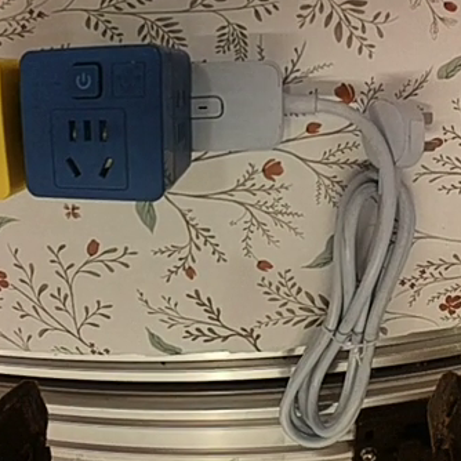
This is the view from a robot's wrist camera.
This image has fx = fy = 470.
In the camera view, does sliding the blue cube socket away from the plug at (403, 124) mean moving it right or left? Left.
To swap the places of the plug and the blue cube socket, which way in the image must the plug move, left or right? Left.
